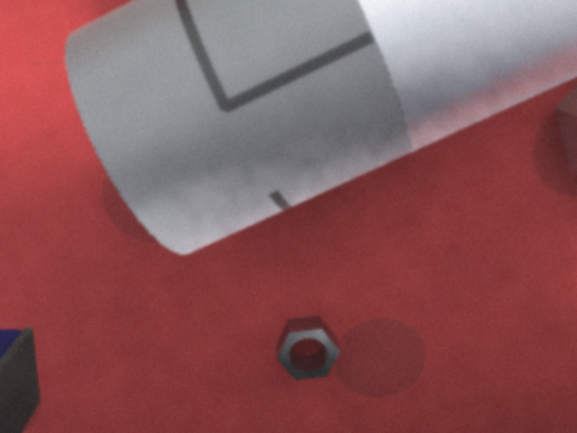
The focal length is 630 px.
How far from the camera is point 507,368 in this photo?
11.9 cm

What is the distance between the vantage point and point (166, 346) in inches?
4.53

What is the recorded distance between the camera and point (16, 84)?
98 mm

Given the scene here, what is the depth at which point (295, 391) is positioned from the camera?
11.9 centimetres

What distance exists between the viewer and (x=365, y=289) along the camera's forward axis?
113 millimetres

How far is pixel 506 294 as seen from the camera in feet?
0.374

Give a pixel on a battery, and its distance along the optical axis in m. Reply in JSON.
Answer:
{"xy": [362, 30], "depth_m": 0.066}

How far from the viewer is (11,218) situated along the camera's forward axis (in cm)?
10.6

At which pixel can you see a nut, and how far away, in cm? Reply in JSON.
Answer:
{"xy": [307, 362], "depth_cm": 11.5}
